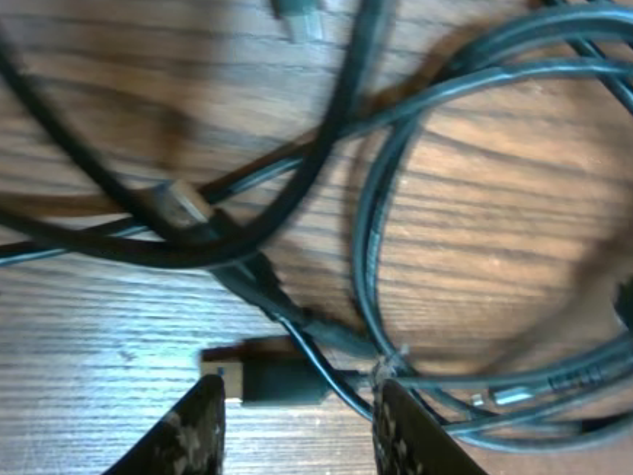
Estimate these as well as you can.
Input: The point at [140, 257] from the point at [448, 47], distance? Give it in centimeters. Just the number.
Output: 10
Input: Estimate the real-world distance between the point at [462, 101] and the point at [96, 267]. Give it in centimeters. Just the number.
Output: 11
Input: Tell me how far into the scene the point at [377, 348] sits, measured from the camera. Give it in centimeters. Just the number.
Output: 16
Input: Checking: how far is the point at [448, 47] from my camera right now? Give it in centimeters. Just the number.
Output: 13
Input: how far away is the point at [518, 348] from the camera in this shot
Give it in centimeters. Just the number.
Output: 18
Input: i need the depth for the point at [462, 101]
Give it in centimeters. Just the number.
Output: 14
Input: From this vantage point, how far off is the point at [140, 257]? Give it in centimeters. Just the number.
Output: 12
